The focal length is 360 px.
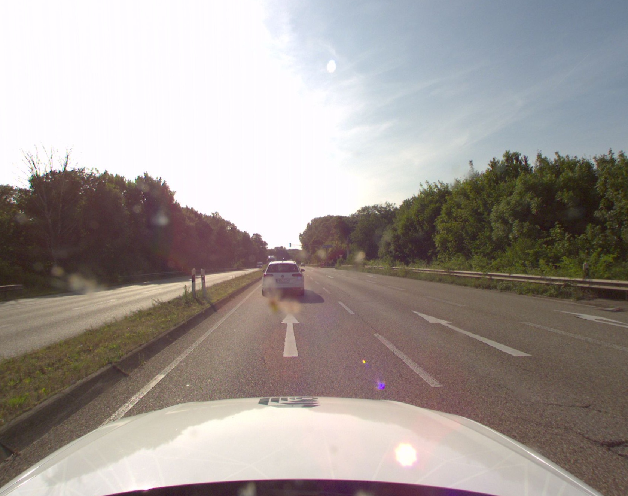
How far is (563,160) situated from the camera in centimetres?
2157

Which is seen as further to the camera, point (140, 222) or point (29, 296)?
point (140, 222)

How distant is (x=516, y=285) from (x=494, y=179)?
46.4 feet

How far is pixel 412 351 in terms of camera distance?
601 cm

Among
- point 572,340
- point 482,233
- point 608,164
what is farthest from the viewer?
point 482,233

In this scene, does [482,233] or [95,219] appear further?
[95,219]

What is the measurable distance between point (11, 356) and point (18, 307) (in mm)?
11554

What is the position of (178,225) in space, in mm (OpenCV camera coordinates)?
(-19139, -3018, 49159)

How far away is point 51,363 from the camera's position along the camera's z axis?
180 inches

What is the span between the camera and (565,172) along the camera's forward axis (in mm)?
19961

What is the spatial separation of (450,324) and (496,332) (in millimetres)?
1054

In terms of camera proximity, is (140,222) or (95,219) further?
(140,222)

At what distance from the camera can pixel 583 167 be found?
20192mm

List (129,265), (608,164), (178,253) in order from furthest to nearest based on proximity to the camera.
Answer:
(178,253) > (129,265) > (608,164)

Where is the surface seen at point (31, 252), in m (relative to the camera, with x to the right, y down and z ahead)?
(-30.17, 0.41, 36.10)

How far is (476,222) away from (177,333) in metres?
23.0

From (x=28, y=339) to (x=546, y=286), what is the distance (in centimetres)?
1644

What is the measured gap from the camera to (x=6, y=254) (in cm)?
3344

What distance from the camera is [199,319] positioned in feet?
28.9

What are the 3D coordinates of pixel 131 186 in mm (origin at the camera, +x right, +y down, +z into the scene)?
(-25011, -8216, 47372)

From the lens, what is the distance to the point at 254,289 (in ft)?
59.1

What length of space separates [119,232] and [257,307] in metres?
31.8

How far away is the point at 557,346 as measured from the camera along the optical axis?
21.1 feet
